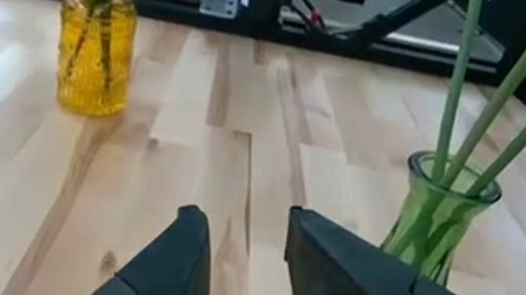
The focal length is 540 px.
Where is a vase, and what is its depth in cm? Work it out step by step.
Position in the image: (98, 14)
Opposite edges: (61, 36), (132, 40)
Span in the image = sqrt((132 - 61)^2 + (40 - 36)^2) = 71 px
Physical span ≈ 5.9 cm
Depth = focal length * physical span / span in the image = 540 * 5.9 / 71 = 44.9 cm
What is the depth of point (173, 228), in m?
0.096
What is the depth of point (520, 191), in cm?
48.2
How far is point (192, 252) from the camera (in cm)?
8.3
